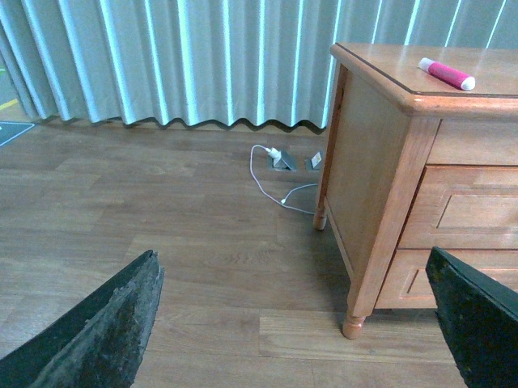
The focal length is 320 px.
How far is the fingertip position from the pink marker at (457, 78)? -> That's about 404 mm.
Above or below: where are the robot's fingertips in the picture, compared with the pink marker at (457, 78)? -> The robot's fingertips appear below the pink marker at (457, 78) in the picture.
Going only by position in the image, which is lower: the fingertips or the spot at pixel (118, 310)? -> In the image, the spot at pixel (118, 310) appears lower than the fingertips.
